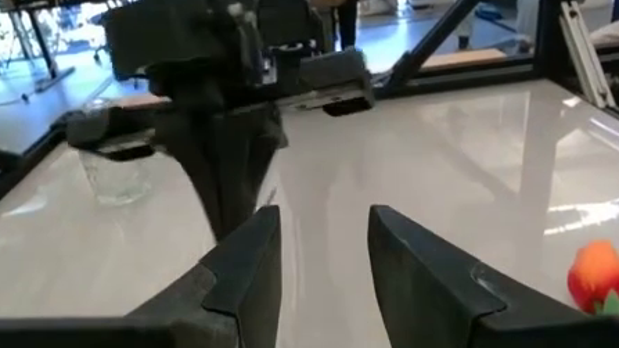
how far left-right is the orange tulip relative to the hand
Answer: Right by 0.176 m
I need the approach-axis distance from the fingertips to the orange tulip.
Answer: About 0.126 m
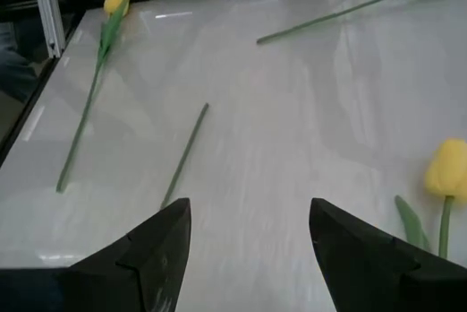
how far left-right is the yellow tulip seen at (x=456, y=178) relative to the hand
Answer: Right by 0.147 m
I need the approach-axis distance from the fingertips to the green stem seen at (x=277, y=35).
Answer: About 0.287 m
